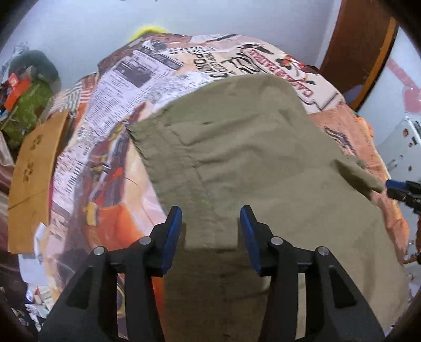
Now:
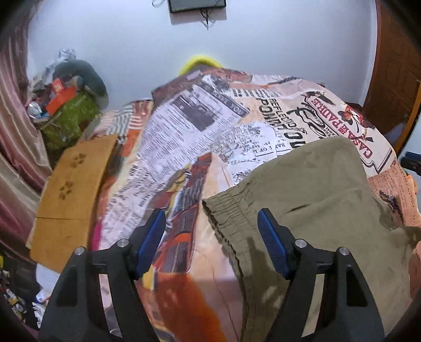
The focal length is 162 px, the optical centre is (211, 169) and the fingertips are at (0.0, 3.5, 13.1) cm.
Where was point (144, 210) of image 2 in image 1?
[87, 158]
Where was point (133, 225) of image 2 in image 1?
[78, 172]
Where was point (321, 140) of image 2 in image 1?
[247, 75]
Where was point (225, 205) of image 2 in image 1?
[143, 127]
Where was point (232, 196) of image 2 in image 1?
[150, 120]
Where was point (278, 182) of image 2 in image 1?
[197, 106]
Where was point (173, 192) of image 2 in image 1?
[112, 139]
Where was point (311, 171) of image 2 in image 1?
[234, 98]
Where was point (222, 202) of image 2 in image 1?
[141, 126]
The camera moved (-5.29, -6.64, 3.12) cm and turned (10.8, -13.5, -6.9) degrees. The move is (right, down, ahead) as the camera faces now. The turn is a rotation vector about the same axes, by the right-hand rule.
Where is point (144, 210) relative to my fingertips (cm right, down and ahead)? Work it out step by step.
In image 1: (87, 158)
Lens distortion: too large to triangulate
Estimated depth ≈ 25.4 cm
Right of the camera ≈ -11.5 cm
Down from the camera ≈ 7.0 cm
Offset = (right, down, depth) - fingertips = (-11.5, 7.0, 25.4) - (0.0, 3.5, 13.1) = (-11.5, 3.5, 12.3) cm
Would the fingertips close on that exact spot? no
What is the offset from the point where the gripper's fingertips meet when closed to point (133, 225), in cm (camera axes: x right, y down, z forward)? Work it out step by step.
In image 1: (78, 172)
Lens distortion: too large to triangulate
Estimated depth ≈ 23.1 cm
Right of the camera ≈ -12.8 cm
Down from the camera ≈ 9.1 cm
Offset = (right, down, depth) - fingertips = (-12.8, 9.1, 23.1) - (0.0, 3.5, 13.1) = (-12.8, 5.6, 10.0) cm
Would the fingertips close on that exact spot? no
